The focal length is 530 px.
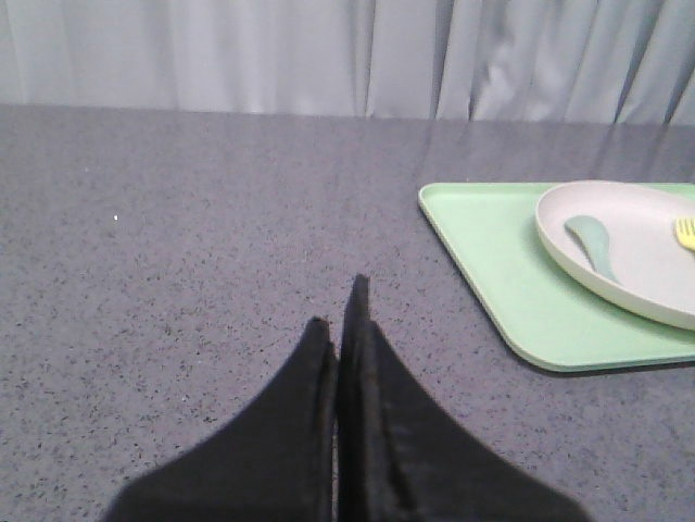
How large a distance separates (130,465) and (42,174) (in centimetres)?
36.5

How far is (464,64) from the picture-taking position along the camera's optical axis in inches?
29.83

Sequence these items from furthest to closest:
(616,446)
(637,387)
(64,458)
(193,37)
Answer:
1. (193,37)
2. (637,387)
3. (616,446)
4. (64,458)

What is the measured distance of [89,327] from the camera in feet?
1.174

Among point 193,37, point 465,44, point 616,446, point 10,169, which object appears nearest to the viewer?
point 616,446

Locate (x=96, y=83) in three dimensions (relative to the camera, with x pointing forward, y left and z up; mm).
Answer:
(678, 319, 194)

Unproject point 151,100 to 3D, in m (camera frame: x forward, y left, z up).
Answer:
(0.705, 0.259, 0.179)

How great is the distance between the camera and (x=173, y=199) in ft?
1.695

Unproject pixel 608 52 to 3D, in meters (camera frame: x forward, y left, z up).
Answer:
(0.800, -0.388, 0.274)

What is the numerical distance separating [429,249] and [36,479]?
0.335 meters

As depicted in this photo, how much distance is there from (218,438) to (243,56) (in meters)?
0.691

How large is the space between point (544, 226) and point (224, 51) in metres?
0.456

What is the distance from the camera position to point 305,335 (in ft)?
0.369

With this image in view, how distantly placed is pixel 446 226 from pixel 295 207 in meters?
0.150

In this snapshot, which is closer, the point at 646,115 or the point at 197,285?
the point at 197,285

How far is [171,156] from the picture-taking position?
23.54 inches

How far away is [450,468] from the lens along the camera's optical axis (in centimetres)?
6.6

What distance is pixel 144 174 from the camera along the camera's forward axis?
55.4 centimetres

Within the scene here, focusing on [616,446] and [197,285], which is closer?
[616,446]

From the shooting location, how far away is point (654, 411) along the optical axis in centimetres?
34.8

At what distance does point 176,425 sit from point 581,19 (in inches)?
29.45

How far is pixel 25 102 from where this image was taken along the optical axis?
0.675 meters

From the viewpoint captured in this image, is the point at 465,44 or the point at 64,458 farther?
the point at 465,44
